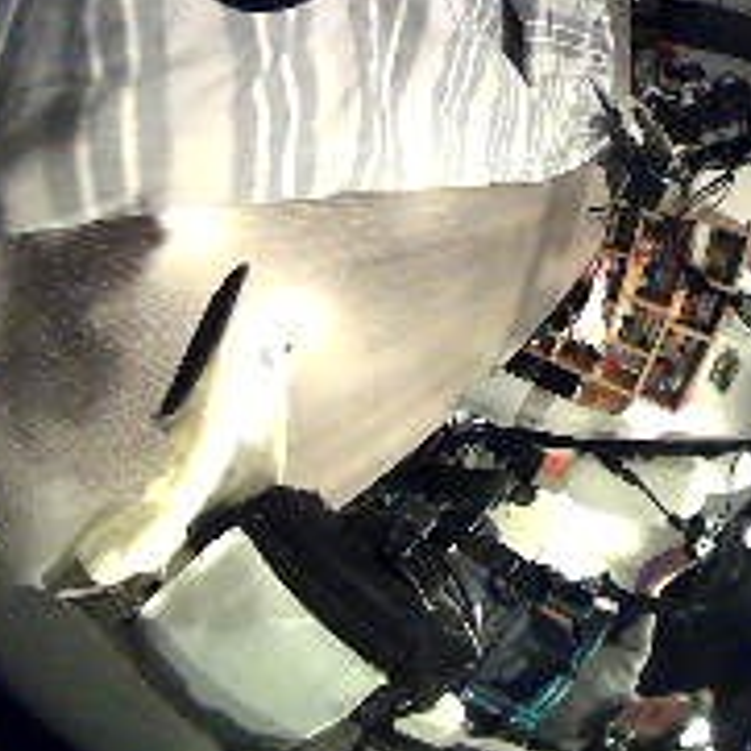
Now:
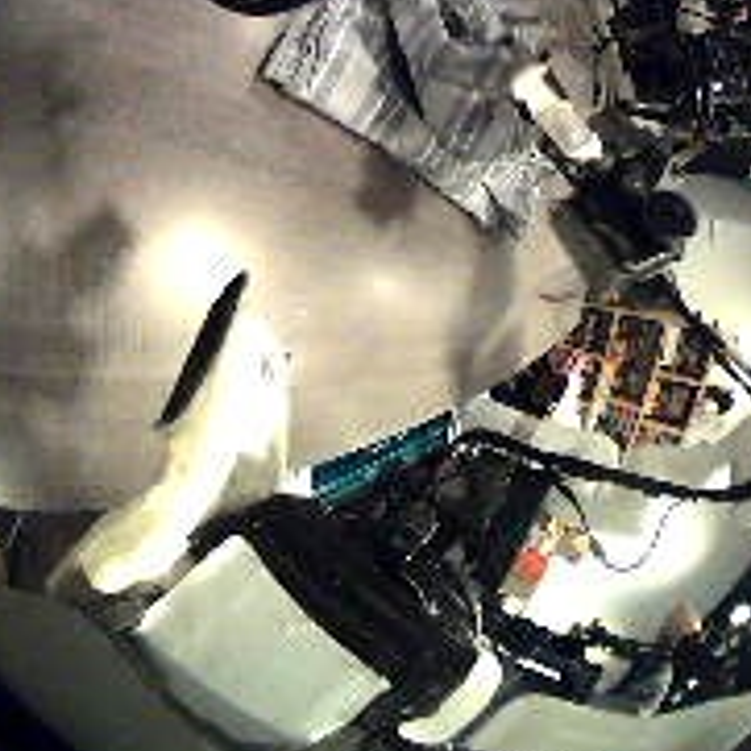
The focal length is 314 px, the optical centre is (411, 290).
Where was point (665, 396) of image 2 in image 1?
[694, 299]
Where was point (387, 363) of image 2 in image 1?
[315, 460]
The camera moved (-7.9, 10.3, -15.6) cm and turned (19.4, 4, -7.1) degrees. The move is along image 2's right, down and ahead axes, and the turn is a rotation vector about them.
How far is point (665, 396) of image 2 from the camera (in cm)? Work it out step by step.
Same point in image 1: (694, 299)
Lens distortion: too large to triangulate
Depth ~ 187.0 cm
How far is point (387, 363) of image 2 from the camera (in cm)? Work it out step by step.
Same point in image 1: (315, 460)
Lens distortion: too large to triangulate
Depth ~ 30.6 cm
